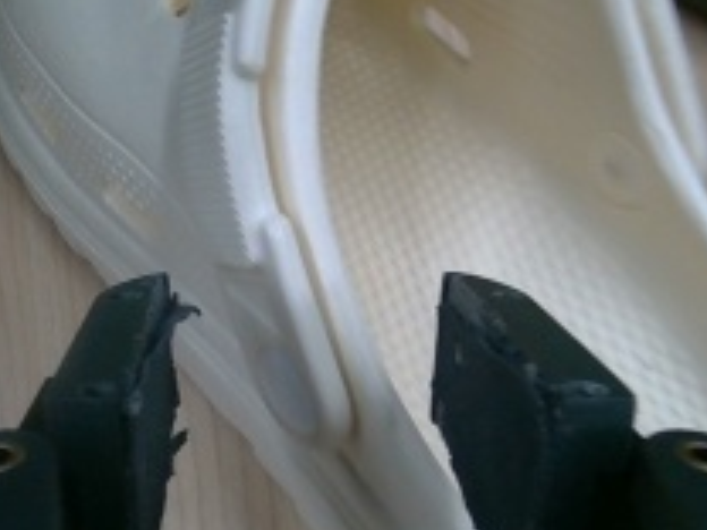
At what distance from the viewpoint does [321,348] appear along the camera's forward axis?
111 mm

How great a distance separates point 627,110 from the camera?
0.146 m

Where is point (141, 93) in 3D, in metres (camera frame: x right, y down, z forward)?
(-0.040, -0.032, 0.137)

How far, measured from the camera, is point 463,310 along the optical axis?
0.092m

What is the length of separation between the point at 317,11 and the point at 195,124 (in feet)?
0.078

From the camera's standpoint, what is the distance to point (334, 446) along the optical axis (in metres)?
0.118

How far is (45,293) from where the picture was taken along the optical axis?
0.177 metres

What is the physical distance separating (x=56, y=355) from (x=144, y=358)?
0.105 m

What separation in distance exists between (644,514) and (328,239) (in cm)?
5.6

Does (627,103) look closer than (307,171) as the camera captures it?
No

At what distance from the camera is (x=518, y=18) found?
0.502 feet

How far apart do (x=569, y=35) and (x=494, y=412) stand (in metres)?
0.090

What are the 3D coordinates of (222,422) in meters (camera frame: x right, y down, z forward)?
(-0.031, 0.037, 0.169)

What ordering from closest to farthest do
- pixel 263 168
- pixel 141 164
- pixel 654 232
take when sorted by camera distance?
pixel 263 168, pixel 141 164, pixel 654 232

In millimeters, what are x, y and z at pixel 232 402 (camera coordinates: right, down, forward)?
(-28, 32, 167)

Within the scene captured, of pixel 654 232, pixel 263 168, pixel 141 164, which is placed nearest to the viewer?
pixel 263 168

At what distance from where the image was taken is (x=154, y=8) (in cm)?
13.4

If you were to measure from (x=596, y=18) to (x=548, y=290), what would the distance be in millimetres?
65

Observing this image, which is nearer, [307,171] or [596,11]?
[307,171]

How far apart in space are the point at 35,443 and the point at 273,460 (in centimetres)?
10.0

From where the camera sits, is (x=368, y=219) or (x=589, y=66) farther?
(x=368, y=219)

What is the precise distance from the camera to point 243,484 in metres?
0.164

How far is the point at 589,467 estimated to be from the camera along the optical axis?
0.074 m
